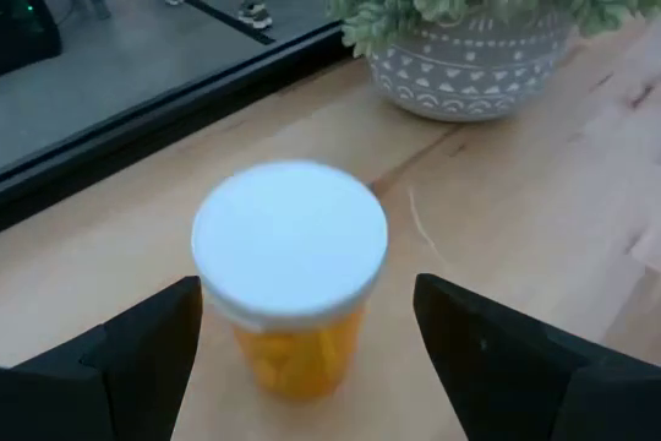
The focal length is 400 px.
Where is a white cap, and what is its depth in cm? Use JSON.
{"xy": [290, 230], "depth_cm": 9.4}
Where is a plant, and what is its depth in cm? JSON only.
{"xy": [377, 18], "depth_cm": 16.8}
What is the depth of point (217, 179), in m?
0.211
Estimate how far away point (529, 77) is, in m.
0.188
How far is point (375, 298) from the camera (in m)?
0.157
